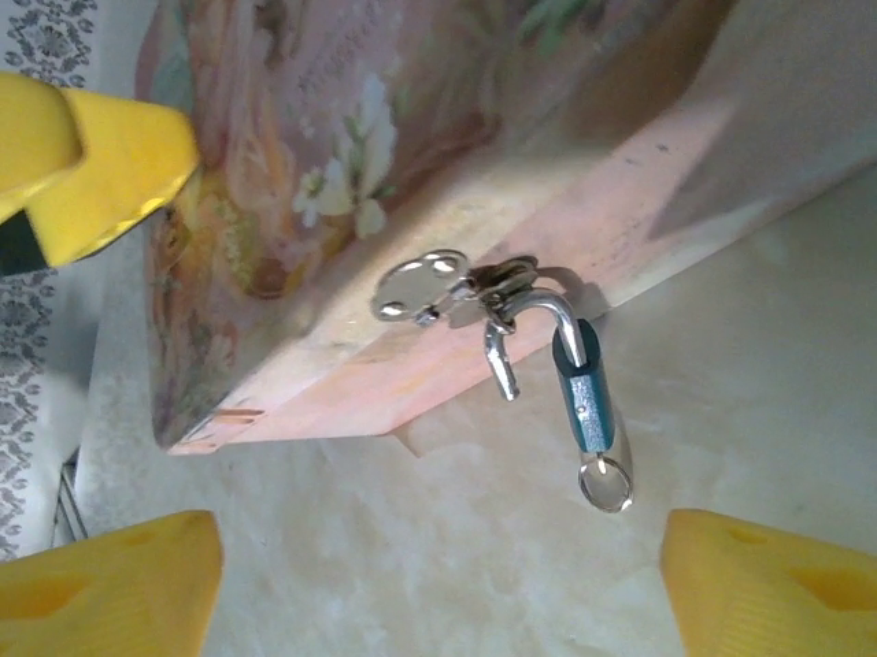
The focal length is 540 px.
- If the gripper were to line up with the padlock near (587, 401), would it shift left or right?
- It's right for the padlock near (587, 401).
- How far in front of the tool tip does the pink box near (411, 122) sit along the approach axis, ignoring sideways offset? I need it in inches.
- 1.2 in or so.
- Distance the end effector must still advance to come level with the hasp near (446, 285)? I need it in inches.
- The hasp near (446, 285): 1.0 in.
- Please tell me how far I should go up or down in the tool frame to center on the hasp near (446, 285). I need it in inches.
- You'd move 1.4 in up.
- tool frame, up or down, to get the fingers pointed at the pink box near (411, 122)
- It's up.
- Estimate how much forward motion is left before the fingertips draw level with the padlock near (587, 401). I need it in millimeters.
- Close to 37 mm.
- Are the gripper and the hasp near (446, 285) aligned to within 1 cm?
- no
